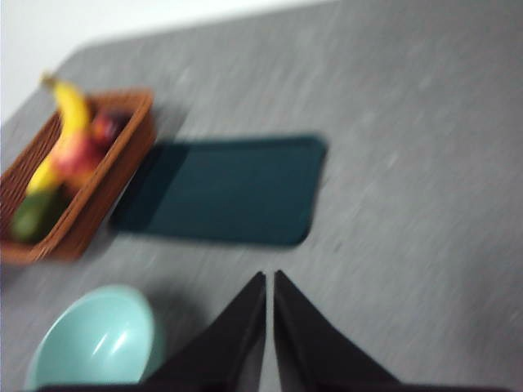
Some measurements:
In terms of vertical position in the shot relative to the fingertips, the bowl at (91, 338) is further down.
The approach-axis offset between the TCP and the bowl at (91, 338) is 18.2 cm.
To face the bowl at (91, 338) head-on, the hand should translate 17.3 cm to the left and 18.9 cm down.
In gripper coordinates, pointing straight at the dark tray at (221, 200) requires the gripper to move down.
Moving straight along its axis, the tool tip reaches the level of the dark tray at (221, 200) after 30.6 cm.
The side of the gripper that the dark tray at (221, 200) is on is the left.
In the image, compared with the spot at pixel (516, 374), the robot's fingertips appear higher.
